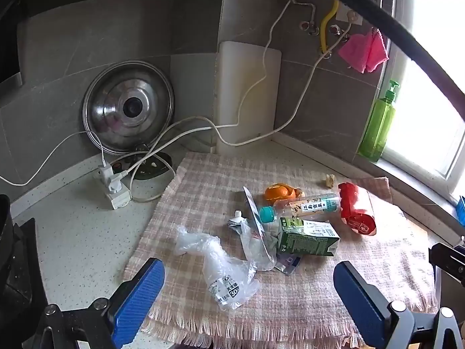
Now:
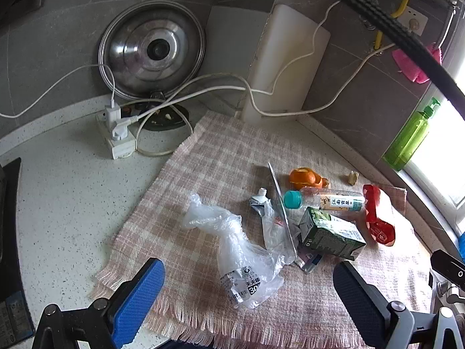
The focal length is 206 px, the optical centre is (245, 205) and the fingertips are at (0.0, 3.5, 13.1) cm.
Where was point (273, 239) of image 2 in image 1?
[252, 251]
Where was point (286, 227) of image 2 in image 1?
[261, 239]
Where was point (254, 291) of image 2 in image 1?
[234, 294]
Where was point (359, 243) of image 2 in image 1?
[332, 239]
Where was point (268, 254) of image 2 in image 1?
[242, 263]
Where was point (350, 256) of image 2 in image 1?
[327, 252]
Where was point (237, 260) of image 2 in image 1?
[218, 271]
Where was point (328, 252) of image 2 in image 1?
[304, 253]
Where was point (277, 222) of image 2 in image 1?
[254, 237]
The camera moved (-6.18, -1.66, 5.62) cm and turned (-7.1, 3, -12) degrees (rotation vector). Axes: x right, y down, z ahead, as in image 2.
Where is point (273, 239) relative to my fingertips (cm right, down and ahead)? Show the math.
Match in image 1: (252, 251)
Lens distortion: small
Without the rotation = (252, 251) rotated by (7.1, -3, 12) degrees = (234, 224)
Shift in x = 234 - 273 = -39 px
Pixels from centre = 234 - 245 = -11 px
Depth = (focal length * move right - pixels from centre * move ahead) / shift = (206 * (-6.18) - (-11) * 5.62) / (-39) = (-1273.08 - (-61.82)) / (-39) = -1211.26 / (-39) = 31.1 cm
Right of the camera = (x - centre x) * depth / focal length = (273 - 245) * 31.1 / 206 = 4.2 cm
Down from the camera = (y - centre y) * depth / focal length = (239 - 205) * 31.1 / 206 = 5.1 cm
From the fingertips = (right, down, depth) - fingertips = (4.2, 5.1, 31.1) - (0.0, 3.5, 13.1) = (4.2, 1.6, 18.0) cm
Would the fingertips close on that exact spot? no
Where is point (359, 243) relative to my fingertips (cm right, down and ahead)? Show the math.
Match in image 1: (332, 239)
Lens distortion: too large to triangulate
Estimated depth ~ 29.7 cm
Right of the camera ~ 18.7 cm
Down from the camera ~ 6.2 cm
From the fingertips = (right, down, depth) - fingertips = (18.7, 6.2, 29.7) - (0.0, 3.5, 13.1) = (18.7, 2.7, 16.6) cm
Would the fingertips close on that exact spot? no
